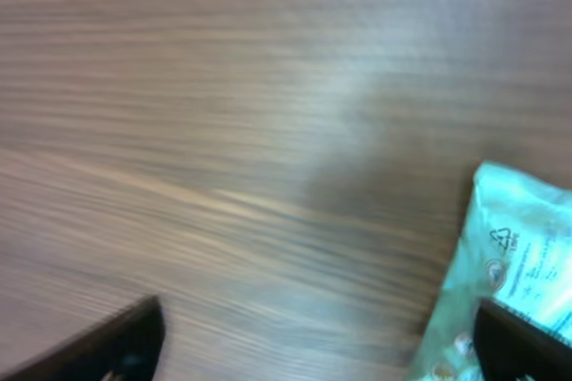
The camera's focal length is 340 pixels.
Is the teal packet at 554,255 on the gripper's right or left side? Tell me briefly.
Confirmed: right.
How far must you still advance to be level with the teal packet at 554,255? Tell me briefly.
43 millimeters in the pointing direction.
